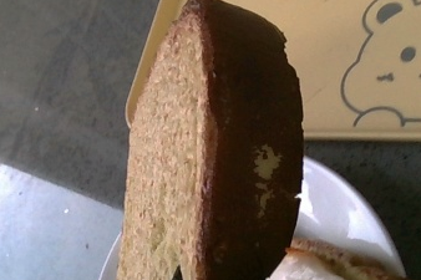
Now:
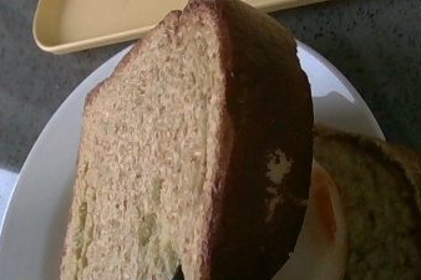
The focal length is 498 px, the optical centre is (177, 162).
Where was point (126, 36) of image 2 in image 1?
hidden
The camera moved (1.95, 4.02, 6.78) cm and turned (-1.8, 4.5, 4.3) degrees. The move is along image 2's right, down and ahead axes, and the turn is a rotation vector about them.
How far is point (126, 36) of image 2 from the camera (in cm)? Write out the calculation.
Same point in image 1: hidden, so can't triangulate
Depth ≈ 28.0 cm
